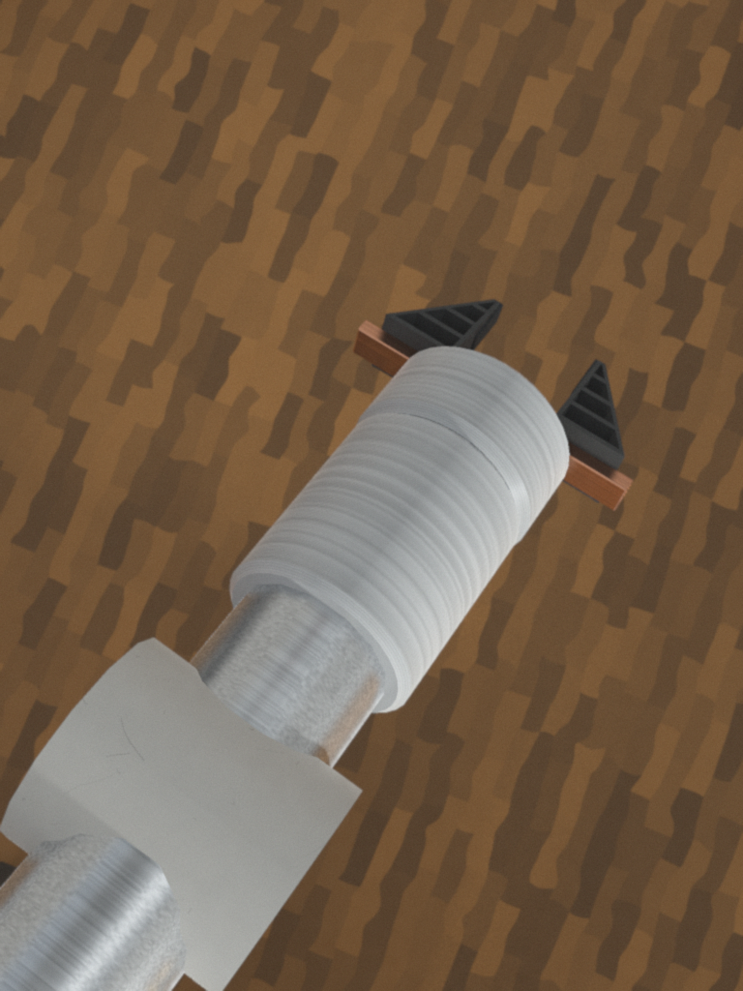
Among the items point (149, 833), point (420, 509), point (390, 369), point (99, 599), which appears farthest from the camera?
point (99, 599)

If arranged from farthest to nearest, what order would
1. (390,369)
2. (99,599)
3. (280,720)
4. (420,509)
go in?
(99,599), (390,369), (420,509), (280,720)

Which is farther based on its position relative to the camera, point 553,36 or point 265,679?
point 553,36

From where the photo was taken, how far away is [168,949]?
0.38 meters

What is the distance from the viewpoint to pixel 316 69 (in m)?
1.50

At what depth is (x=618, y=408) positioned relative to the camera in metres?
1.43

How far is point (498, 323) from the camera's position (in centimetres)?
144.4

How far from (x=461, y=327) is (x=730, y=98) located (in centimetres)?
108.1

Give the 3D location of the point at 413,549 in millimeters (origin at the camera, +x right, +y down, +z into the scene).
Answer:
(13, 17, 442)

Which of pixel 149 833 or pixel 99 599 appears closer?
pixel 149 833

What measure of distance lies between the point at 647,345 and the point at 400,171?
317mm

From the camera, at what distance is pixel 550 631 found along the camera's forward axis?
4.543 feet

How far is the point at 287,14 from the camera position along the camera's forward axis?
4.951 feet

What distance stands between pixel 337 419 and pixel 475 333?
898 mm

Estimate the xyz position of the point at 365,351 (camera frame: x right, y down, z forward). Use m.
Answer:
(-0.002, -0.054, 0.528)

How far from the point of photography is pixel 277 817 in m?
0.39

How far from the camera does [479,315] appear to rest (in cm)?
53.9

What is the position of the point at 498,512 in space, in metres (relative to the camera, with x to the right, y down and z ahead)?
(0.042, 0.006, 0.467)

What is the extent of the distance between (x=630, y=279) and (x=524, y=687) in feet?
1.43

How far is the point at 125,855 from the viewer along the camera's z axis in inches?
14.94

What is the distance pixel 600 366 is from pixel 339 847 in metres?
0.91

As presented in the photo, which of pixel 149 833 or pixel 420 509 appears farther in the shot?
pixel 420 509

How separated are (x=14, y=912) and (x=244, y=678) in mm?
90
